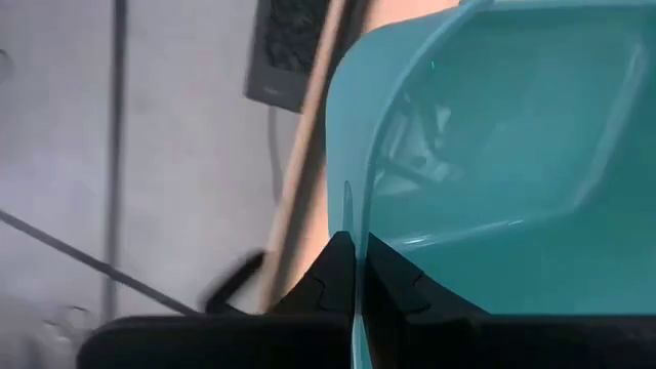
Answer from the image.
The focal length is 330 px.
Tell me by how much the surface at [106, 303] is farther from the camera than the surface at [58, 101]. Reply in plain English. The surface at [106, 303] sits 0.31 m further back.
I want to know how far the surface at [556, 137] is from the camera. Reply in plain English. It's about 0.17 m away.
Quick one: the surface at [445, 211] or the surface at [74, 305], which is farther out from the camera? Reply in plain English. The surface at [74, 305] is deeper.
